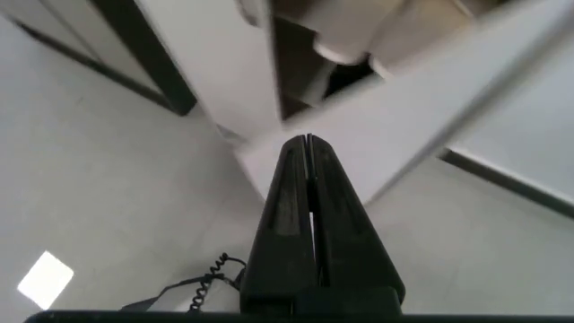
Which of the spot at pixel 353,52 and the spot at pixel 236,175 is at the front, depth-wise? the spot at pixel 353,52
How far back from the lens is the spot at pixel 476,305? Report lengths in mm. 779 mm
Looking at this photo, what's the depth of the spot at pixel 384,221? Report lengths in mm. 856 mm
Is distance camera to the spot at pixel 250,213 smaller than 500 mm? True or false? false
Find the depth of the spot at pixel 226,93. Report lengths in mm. 747 mm
